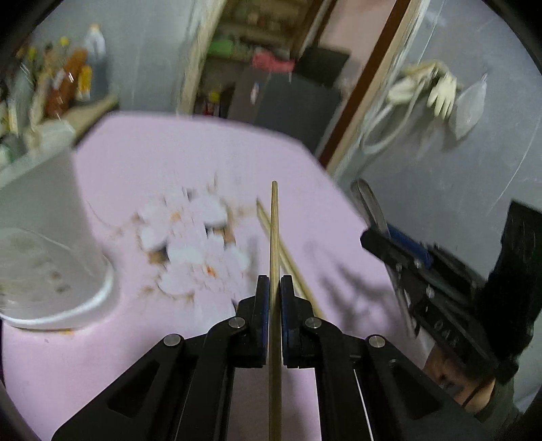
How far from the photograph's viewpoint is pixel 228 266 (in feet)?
0.62

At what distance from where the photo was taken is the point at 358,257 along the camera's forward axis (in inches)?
10.24

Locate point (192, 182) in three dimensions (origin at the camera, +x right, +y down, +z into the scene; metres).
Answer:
(-0.103, -0.061, 0.253)

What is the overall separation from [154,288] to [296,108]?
3.786 feet

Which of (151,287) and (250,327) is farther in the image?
(151,287)

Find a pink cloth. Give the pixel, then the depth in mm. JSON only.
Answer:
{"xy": [190, 159], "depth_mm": 283}

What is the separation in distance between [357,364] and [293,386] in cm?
10.3

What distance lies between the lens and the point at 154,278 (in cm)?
15.5

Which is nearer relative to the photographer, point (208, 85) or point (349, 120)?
point (349, 120)

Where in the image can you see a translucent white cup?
[44, 237]

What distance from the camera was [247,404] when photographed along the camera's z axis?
11.1cm

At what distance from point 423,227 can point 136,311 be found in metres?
0.89

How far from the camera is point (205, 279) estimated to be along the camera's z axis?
172 millimetres

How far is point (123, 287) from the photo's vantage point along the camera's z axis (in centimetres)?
13.6

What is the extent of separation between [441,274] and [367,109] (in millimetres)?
852

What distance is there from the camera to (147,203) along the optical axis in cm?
20.6

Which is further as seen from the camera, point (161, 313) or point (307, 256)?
point (307, 256)

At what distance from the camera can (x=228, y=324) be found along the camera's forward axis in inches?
3.06

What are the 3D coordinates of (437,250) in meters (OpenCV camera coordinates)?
(0.161, 0.021, 0.155)
